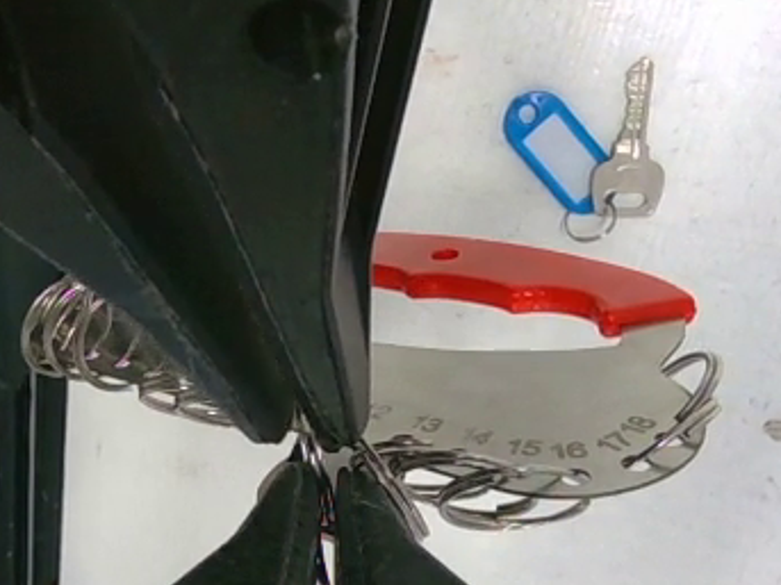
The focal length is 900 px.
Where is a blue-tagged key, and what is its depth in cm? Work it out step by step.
Pixel: (547, 135)
Endpoints: (515, 99), (588, 183)
Apparent span = sqrt((588 - 515)**2 + (183 - 99)**2) = 111 px
Actual span ~ 3.9 cm
Distance = focal length * actual span / apparent span = 900 * 3.9 / 111 = 31.6 cm
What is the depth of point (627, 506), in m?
0.37
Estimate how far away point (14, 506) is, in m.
0.42
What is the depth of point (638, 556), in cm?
37.7
